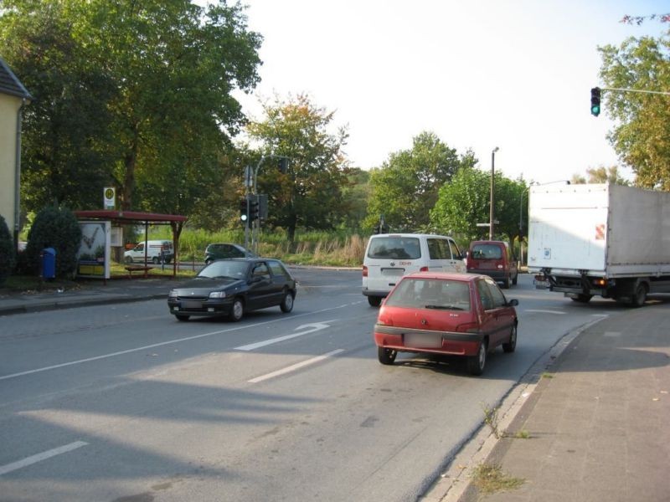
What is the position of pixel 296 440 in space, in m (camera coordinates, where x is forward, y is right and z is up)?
(5.89, -0.35, -1.72)

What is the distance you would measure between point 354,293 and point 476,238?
35047 millimetres

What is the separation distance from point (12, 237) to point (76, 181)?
619cm

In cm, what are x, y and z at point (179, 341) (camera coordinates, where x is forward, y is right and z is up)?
(1160, -278, -162)

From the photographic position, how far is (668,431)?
599cm

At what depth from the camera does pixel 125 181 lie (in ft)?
106

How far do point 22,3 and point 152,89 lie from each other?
6386 millimetres

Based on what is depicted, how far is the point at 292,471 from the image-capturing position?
201 inches

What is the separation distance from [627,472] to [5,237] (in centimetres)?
1853

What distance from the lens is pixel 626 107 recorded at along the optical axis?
50.4m

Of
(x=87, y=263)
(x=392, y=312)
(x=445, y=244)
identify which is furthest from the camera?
(x=87, y=263)

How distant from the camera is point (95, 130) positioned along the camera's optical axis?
25.2 metres

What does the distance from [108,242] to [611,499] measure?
20.5m

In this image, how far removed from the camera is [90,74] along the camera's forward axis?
2608 centimetres

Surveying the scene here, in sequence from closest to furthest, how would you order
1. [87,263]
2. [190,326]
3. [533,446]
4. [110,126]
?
[533,446] → [190,326] → [87,263] → [110,126]

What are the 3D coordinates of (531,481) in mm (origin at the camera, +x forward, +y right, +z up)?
(4660, 1410, -1657)

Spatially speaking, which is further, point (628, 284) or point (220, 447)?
point (628, 284)

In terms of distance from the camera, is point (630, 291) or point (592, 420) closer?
point (592, 420)

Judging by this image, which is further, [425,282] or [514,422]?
[425,282]

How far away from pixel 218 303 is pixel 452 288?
6.51 meters

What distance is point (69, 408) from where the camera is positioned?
22.3ft

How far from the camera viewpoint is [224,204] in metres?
59.2

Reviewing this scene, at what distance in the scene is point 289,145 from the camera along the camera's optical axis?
60.6 metres
